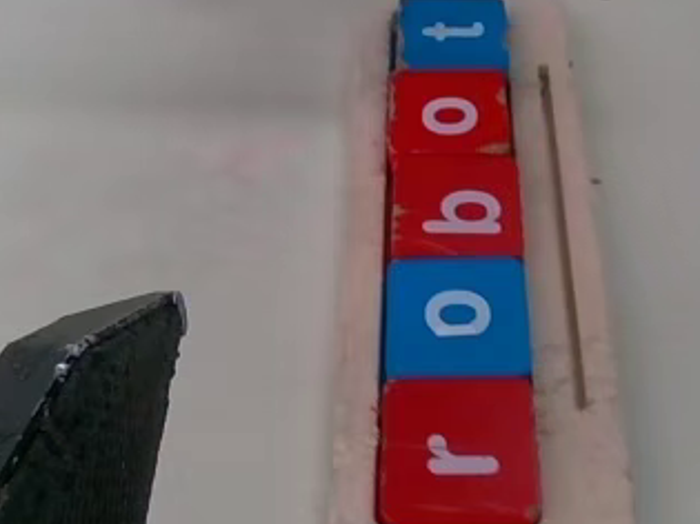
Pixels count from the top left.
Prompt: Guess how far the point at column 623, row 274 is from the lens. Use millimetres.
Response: 196

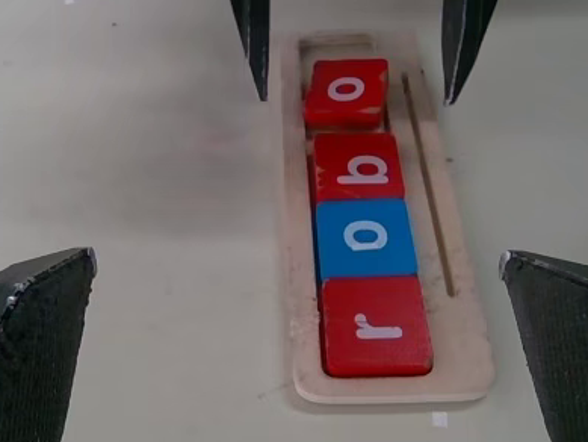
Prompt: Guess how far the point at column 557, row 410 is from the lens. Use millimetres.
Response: 89

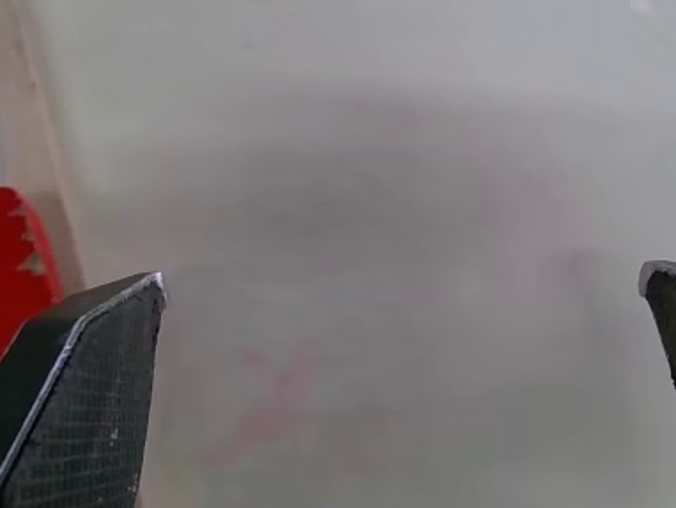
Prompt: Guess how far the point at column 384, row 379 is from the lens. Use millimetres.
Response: 106

